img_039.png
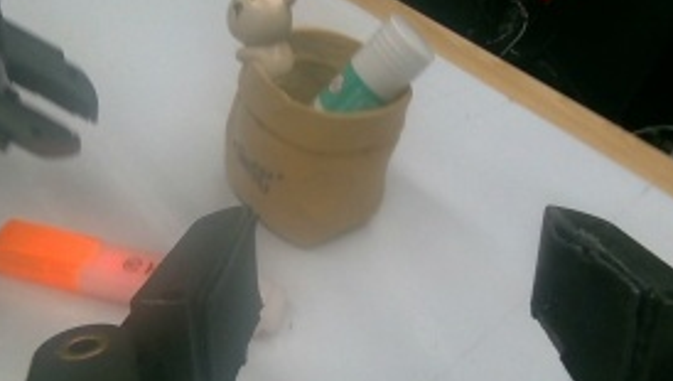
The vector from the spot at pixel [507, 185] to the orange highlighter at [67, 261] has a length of 245 millimetres.
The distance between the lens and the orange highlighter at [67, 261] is 213 millimetres.
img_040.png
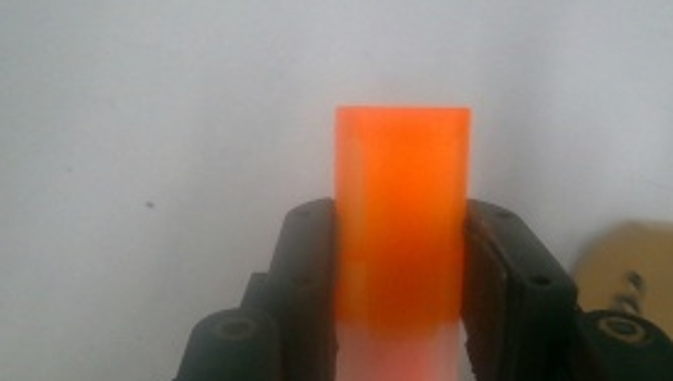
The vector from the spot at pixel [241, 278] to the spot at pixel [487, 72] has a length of 105 millimetres.
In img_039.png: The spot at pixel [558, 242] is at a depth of 91 millimetres.
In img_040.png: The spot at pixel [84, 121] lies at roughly 146 millimetres from the camera.
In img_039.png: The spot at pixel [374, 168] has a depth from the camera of 242 millimetres.
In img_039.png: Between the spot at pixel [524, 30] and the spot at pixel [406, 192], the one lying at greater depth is the spot at pixel [524, 30].
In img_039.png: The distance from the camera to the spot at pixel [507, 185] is 330 millimetres.
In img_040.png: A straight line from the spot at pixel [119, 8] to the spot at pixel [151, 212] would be 59 millimetres long.
